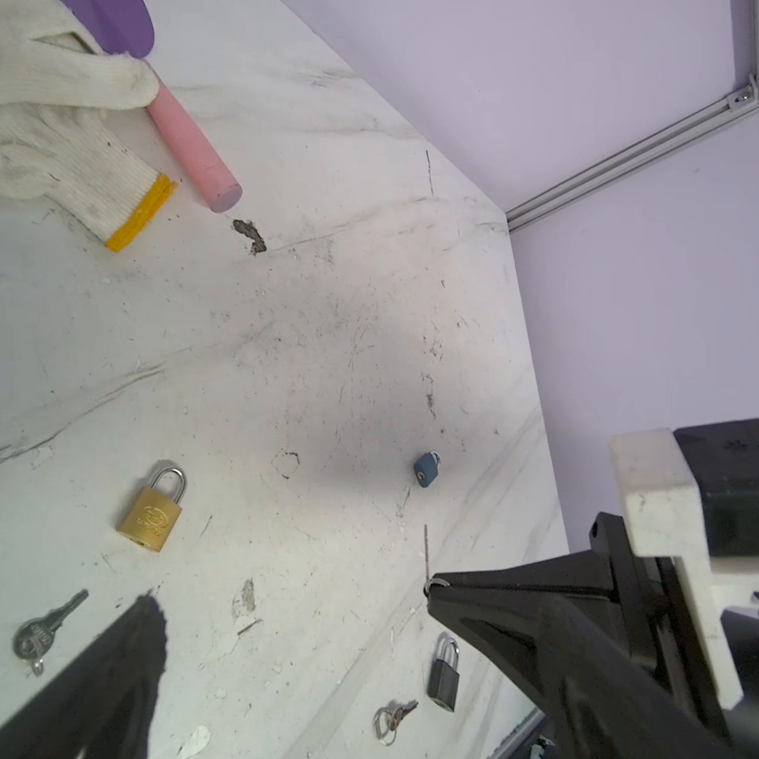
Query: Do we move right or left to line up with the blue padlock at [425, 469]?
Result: Right.
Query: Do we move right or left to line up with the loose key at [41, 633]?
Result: Left.
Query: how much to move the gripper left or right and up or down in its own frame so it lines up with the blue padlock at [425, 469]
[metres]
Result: Right: 0.072 metres; down: 0.181 metres.
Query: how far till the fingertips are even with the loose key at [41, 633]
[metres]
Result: 0.067 metres.
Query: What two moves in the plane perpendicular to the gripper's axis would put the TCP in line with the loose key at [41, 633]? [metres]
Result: Left: 0.142 metres; down: 0.098 metres.
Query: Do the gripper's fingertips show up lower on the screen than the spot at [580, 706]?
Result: No.
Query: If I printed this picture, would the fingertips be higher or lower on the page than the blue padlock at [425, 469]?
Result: Lower.
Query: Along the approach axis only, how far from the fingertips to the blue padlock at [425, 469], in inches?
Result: 11.2 inches.
